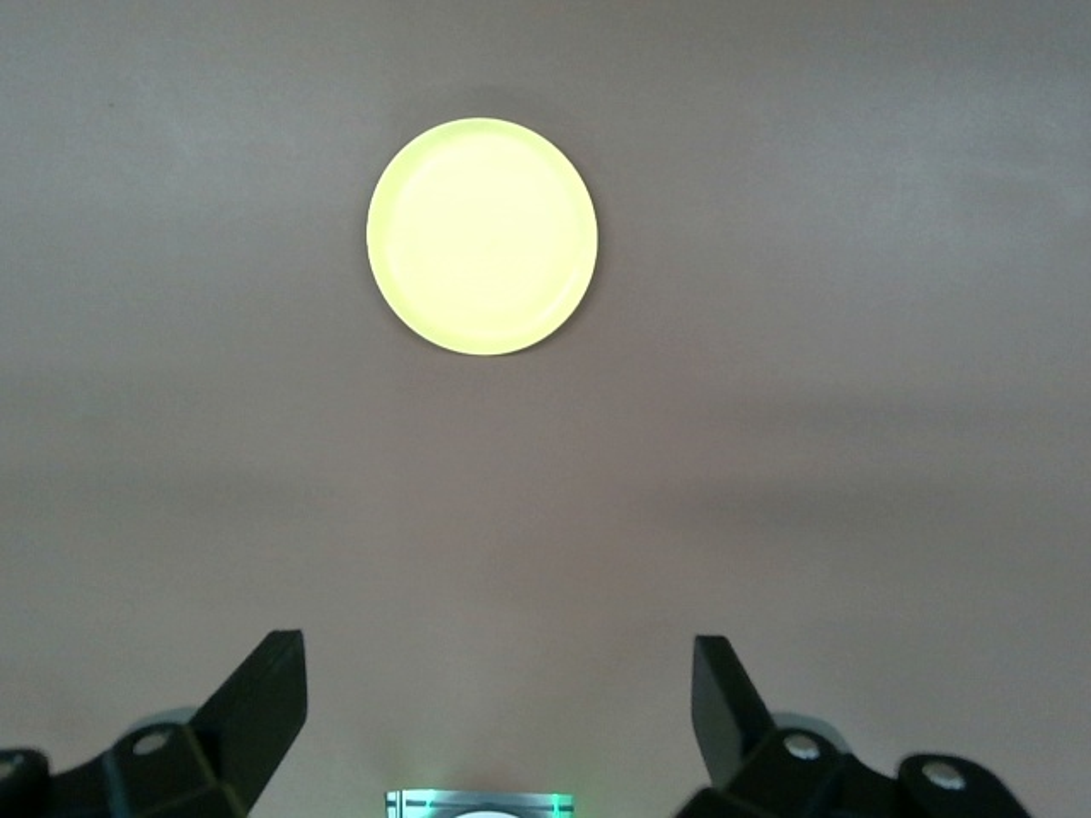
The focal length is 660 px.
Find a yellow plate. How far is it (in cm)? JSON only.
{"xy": [483, 236], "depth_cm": 54.5}
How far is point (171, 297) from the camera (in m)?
0.556
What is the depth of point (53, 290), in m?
0.555
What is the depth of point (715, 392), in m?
0.577
